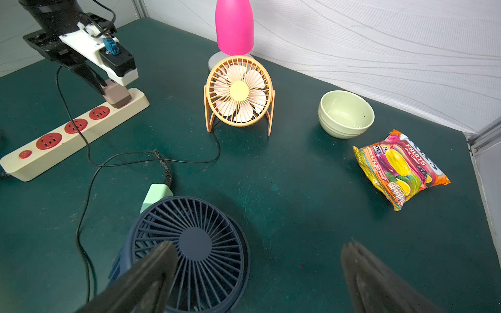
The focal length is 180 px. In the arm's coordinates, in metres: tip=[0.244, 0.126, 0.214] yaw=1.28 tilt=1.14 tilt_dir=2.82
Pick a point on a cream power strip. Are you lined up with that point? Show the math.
Cream power strip: at (47, 153)
Going straight down, the gripper lands at: (246, 283)
Gap right in the picture ≈ -0.367 m
Gap up in the picture ≈ 0.172 m
Picture right, in the arm's axes = (cos(yaw), sin(yaw)) = (cos(1.28), sin(1.28)) = (0.287, 0.958)
Picture up, in the arm's axes = (-sin(yaw), cos(yaw)) = (-0.958, 0.287)
Move = gap right · picture right + gap up · picture up = -0.367 · (0.287, 0.958) + 0.172 · (-0.958, 0.287) = (-0.270, -0.302) m
Target = tip + move = (0.244, 0.126) + (-0.270, -0.302) = (-0.026, -0.176) m
Length of the move = √((-0.270)² + (-0.302)²) = 0.405 m
Lined up (within 0.02 m)? 0.405 ≥ 0.02, so no
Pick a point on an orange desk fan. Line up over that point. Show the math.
Orange desk fan: at (239, 92)
Going straight down, the gripper lands at: (246, 283)
Gap right in the picture ≈ -0.030 m
Gap up in the picture ≈ 0.291 m
Picture right, in the arm's axes = (cos(yaw), sin(yaw)) = (cos(1.28), sin(1.28)) = (0.287, 0.958)
Picture up, in the arm's axes = (-sin(yaw), cos(yaw)) = (-0.958, 0.287)
Move = gap right · picture right + gap up · picture up = -0.030 · (0.287, 0.958) + 0.291 · (-0.958, 0.287) = (-0.287, 0.055) m
Target = tip + move = (0.244, 0.126) + (-0.287, 0.055) = (-0.043, 0.181) m
Length of the move = √((-0.287)² + 0.055²) = 0.292 m
Lined up before moving (within 0.02 m)? 0.292 ≥ 0.02, so no
